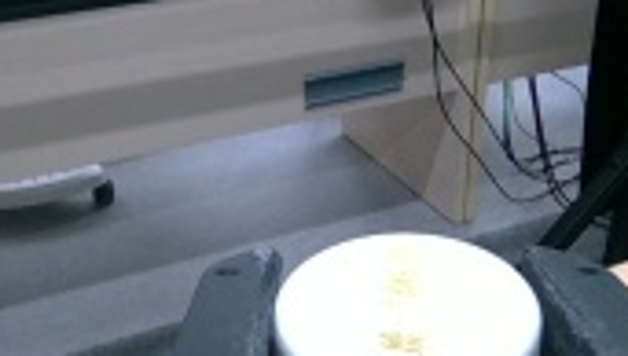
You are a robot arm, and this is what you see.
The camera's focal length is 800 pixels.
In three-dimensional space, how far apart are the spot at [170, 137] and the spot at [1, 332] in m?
0.50 metres
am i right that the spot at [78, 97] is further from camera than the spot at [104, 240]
Nope
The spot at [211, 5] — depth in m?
1.37 metres
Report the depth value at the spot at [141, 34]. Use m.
1.34 metres
